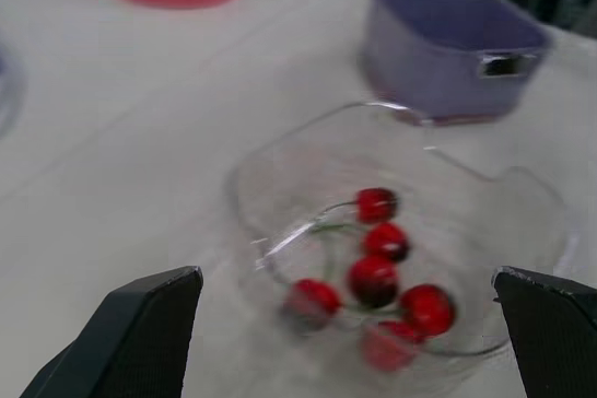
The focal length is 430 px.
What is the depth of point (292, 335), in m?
0.236
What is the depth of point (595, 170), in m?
0.391
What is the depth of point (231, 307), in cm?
24.2
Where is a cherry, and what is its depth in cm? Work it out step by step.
Location: (372, 278)
Edge pixels: (372, 256), (372, 307)
Size in the image = 307 − 256 = 51 px
Real size ≈ 3.1 cm
Distance from the camera = focal length × real size ÷ size in the image = 430 × 3.1 ÷ 51 = 26.1 cm
